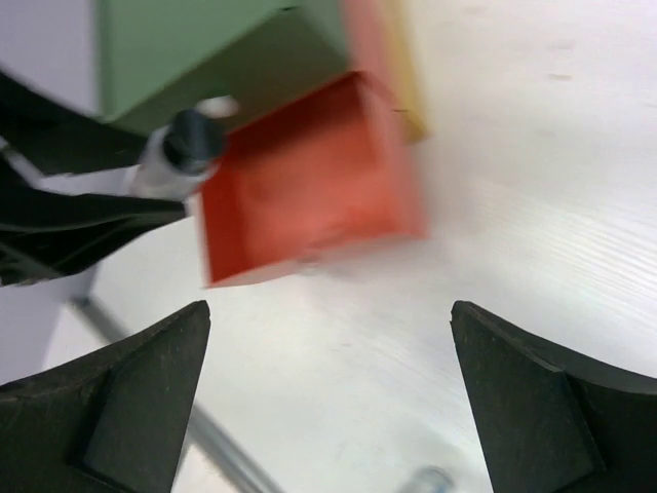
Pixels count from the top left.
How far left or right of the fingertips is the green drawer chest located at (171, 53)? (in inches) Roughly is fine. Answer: 4 inches left to line up with the green drawer chest located at (171, 53).
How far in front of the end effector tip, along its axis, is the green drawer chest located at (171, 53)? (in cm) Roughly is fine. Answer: Roughly 19 centimeters.
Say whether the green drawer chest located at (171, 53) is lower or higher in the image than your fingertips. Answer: In the image, the green drawer chest located at (171, 53) appears higher than the fingertips.
